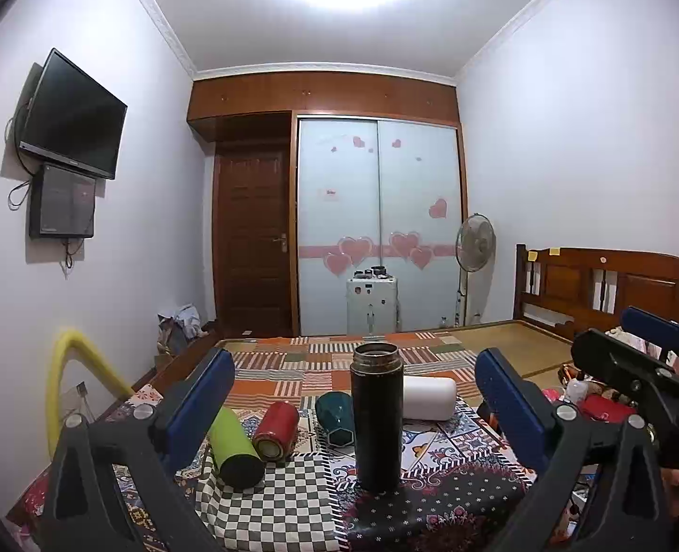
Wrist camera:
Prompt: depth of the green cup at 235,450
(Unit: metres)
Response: 0.325m.

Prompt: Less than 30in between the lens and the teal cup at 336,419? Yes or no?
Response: Yes.

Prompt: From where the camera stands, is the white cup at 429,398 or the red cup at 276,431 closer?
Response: The red cup.

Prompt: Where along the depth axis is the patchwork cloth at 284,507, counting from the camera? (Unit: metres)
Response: 0.284m.

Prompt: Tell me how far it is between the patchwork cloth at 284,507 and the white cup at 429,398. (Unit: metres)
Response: 0.304m.

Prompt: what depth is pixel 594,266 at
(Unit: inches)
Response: 41.1in.

